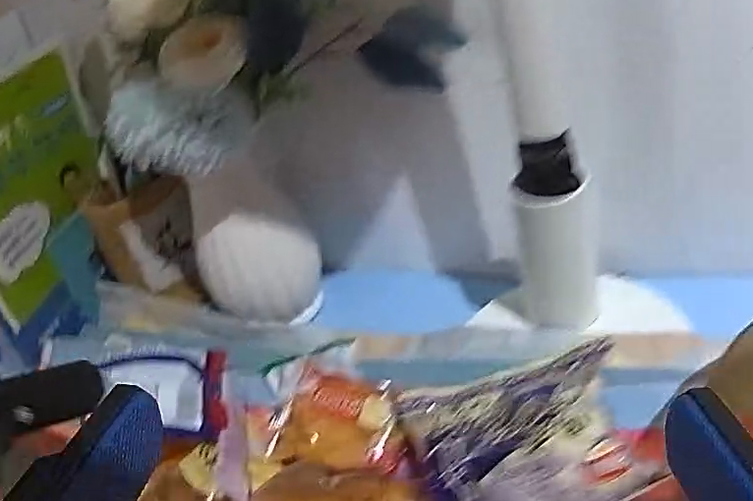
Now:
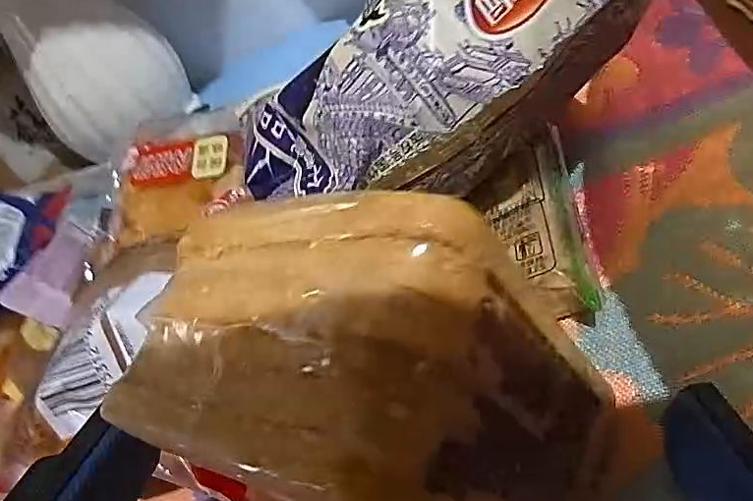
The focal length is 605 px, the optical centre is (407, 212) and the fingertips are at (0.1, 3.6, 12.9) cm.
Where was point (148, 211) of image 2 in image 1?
[319, 432]
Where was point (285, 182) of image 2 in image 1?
out of view
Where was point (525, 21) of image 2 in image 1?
[609, 482]
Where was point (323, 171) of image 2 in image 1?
out of view
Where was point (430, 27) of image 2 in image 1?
[567, 468]
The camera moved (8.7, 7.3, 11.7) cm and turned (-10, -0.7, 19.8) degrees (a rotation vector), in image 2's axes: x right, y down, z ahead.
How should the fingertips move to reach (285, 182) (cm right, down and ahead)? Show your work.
Match in image 1: out of view, so can't triangulate
Estimated depth ≈ 13.6 cm
Right of the camera = (x − centre x) × depth ÷ focal length = (285 − 407) × 13.6 ÷ 605 = -2.7 cm
Down from the camera = (y − centre y) × depth ÷ focal length = (182 − 212) × 13.6 ÷ 605 = -0.7 cm
Offset = (right, down, depth) − fingertips = (-2.7, -0.7, 13.6) − (0.1, 3.6, 12.9) = (-2.8, -4.3, 0.7) cm
Would the fingertips close on that exact spot? no
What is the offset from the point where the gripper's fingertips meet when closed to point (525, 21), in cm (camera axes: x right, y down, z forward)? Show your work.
Match in image 1: (609, 482)
Lens distortion: too large to triangulate
Estimated depth ≈ 11.2 cm
Right of the camera ≈ 2.3 cm
Down from the camera ≈ -3.7 cm
Offset = (right, down, depth) − fingertips = (2.3, -3.7, 11.2) − (0.1, 3.6, 12.9) = (2.2, -7.3, -1.7) cm
Would the fingertips close on that exact spot? no
